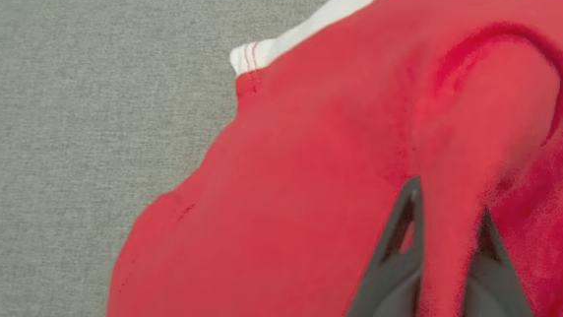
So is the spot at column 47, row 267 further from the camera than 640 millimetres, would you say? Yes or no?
No.
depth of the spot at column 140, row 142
261 millimetres or so.
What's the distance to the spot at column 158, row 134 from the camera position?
Estimated at 259 millimetres.
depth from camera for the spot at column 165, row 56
Around 271 millimetres.
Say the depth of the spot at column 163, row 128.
259 millimetres, roughly.
